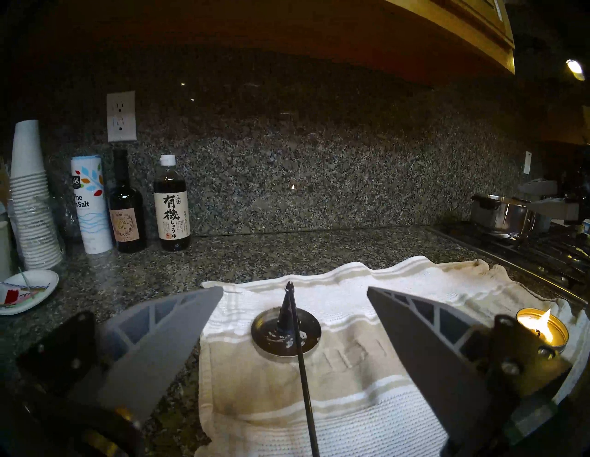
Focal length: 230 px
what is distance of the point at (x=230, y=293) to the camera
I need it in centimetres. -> Close to 32.0cm.
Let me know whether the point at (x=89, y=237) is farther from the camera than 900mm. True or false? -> false
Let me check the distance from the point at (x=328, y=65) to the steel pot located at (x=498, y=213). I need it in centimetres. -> Just about 60.7cm.
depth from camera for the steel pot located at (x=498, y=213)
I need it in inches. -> The steel pot located at (x=498, y=213) sits about 21.3in away.
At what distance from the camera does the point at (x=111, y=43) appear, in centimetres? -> It's roughly 34.1cm from the lens.
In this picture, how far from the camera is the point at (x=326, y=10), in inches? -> I'd estimate 12.3in.
